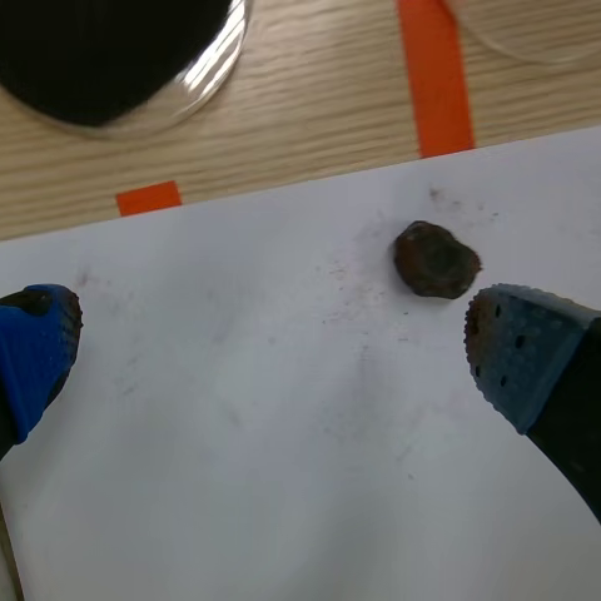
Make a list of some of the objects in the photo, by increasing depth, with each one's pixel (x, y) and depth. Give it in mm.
1. brown rock: [430, 259], 151 mm
2. orange tape strip: [160, 195], 157 mm
3. orange tape strip: [430, 34], 160 mm

